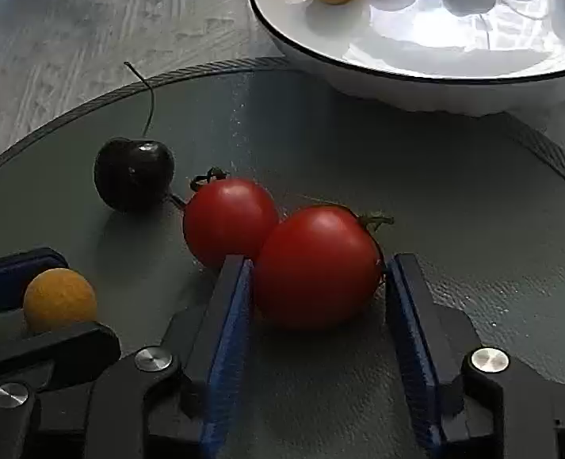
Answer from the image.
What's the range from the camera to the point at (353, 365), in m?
Maybe 0.125 m.
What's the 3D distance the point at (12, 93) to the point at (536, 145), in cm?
Close to 26.8 cm.
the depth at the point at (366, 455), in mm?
The point at (366, 455) sits about 112 mm away.
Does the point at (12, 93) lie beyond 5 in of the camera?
yes
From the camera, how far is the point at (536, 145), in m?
Roughly 0.143 m.
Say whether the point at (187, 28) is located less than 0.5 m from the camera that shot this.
yes
